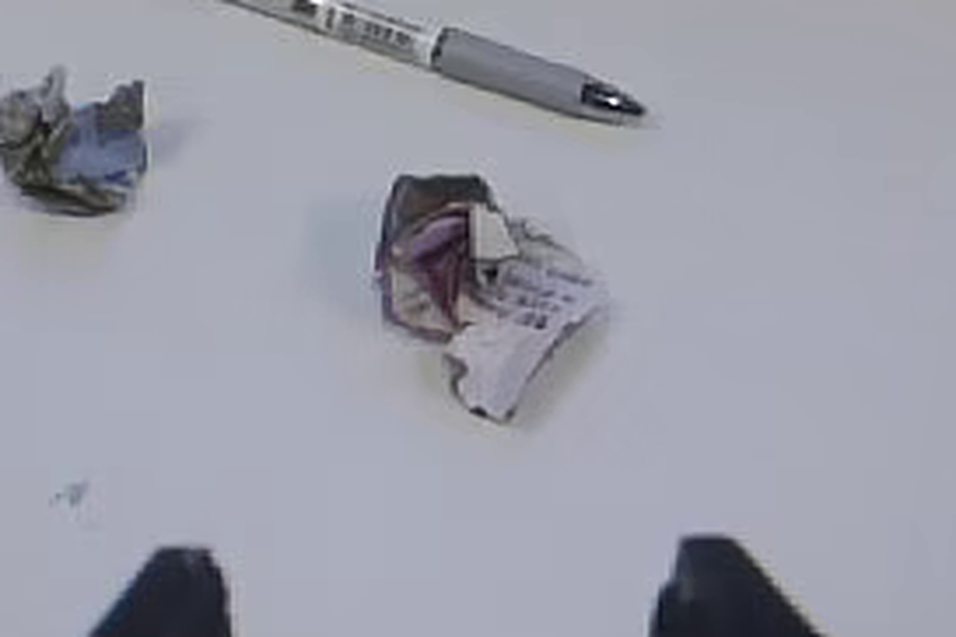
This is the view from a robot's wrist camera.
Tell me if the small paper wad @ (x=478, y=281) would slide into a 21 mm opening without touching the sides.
No.
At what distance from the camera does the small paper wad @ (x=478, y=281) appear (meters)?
0.389 m or so.
